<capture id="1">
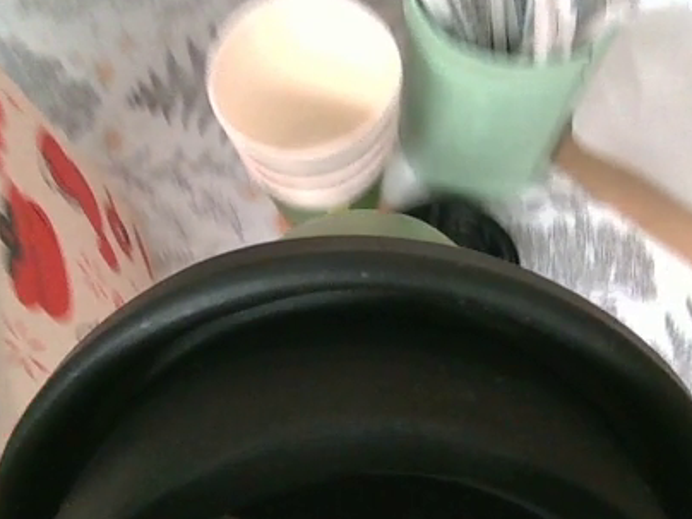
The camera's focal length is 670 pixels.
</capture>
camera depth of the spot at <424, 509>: 6 centimetres.
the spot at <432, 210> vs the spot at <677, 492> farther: The spot at <432, 210>.
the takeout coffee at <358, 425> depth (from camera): 5 centimetres.
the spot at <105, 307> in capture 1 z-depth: 31 centimetres.
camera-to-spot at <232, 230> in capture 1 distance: 45 centimetres.
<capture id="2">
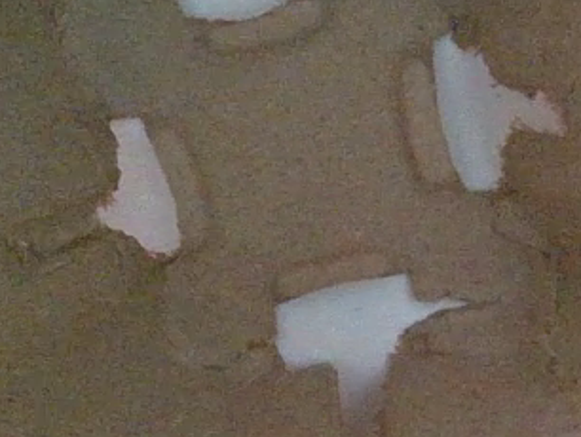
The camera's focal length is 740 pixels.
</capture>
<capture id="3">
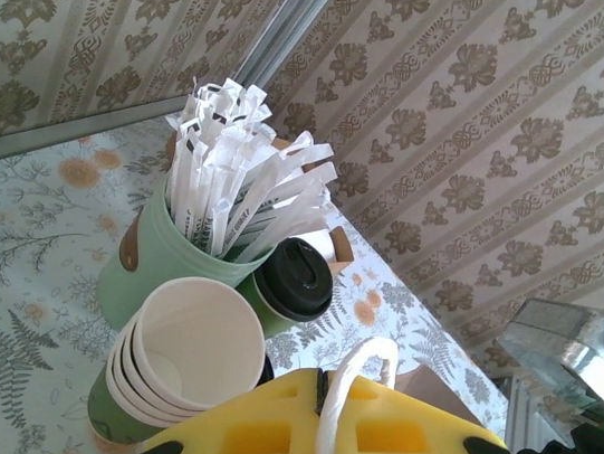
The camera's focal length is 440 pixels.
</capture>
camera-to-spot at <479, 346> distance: 80 centimetres.
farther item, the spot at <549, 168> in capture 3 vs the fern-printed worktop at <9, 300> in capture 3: The spot at <549, 168> in capture 3.
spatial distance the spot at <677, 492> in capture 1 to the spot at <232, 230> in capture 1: 40 centimetres.
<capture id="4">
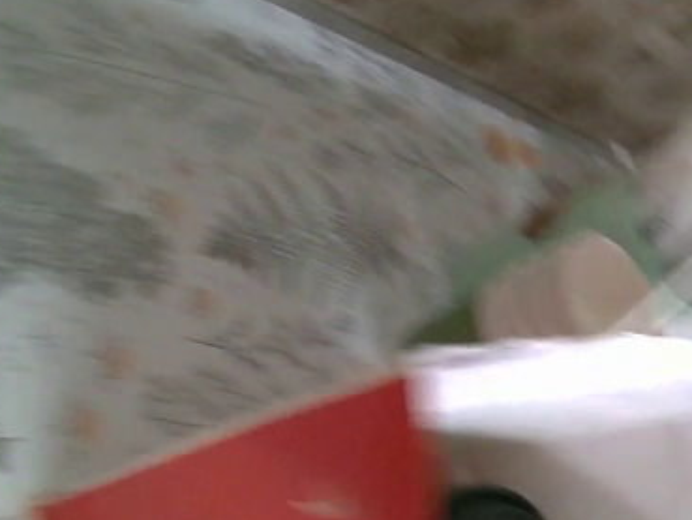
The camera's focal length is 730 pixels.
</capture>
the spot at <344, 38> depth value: 57 centimetres.
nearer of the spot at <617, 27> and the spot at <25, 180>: The spot at <25, 180>.
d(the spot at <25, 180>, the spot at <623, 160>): 67 centimetres.
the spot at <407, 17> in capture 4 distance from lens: 62 centimetres.
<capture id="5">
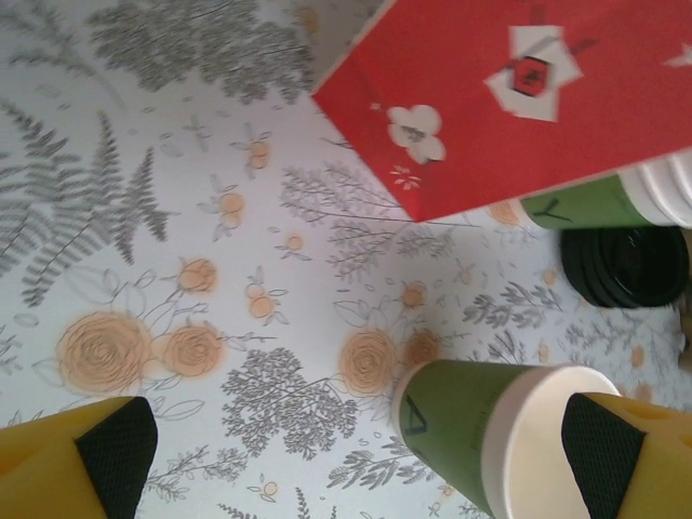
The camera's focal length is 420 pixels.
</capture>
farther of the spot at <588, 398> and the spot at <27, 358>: The spot at <27, 358>.
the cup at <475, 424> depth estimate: 19 centimetres.
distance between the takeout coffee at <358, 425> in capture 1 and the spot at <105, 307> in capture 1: 28 centimetres.
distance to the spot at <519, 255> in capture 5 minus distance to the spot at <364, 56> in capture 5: 13 centimetres.
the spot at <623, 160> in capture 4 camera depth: 84 centimetres.
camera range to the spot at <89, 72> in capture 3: 49 centimetres.
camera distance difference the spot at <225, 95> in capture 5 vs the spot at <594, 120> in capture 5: 8 centimetres.
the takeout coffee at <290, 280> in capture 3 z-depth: 40 centimetres.
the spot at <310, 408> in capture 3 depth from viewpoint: 7 centimetres.
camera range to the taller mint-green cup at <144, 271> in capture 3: 35 centimetres.
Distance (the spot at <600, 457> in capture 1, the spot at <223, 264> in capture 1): 4 centimetres.
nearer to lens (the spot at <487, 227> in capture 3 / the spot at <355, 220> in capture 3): The spot at <487, 227> in capture 3.
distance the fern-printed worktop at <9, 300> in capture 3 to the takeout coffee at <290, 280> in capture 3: 24 centimetres.
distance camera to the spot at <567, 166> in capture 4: 72 centimetres.
